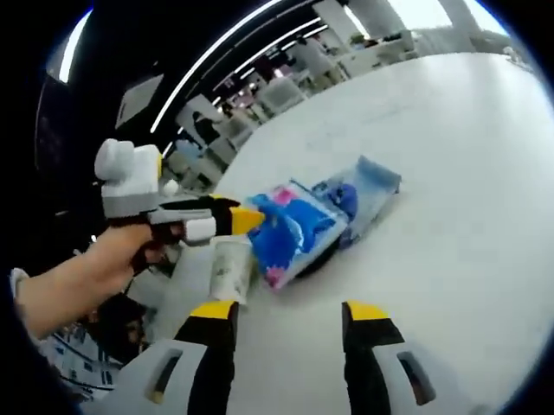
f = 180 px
Input: How much distance separates the camera from the pack located at 299,229? I need it in millimetres.
Output: 188 mm
Input: closer one? pixel 353,137 / the cup located at 229,268
Output: the cup located at 229,268
Input: Is pixel 184,173 nearer to the camera than pixel 384,208, or the other way round?
Output: pixel 384,208
Input: What's the range from the camera to pixel 386,226? I need it in millimetres.
Output: 185 mm
Input: Pixel 321,64 or pixel 136,181: which one is farther away from the camera?
Output: pixel 321,64
Input: what is distance of pixel 149,251 to the camera
I need it in millimetres.
Output: 162 mm
